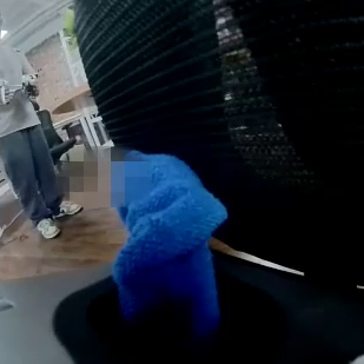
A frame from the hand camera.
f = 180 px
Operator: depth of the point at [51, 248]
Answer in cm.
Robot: 101.6 cm
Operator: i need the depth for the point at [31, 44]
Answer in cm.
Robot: 213.1 cm
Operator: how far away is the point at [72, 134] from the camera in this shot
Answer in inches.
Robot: 86.8 in
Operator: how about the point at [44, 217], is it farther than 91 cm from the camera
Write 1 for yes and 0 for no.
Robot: 1
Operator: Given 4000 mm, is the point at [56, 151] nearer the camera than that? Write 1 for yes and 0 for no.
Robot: 1
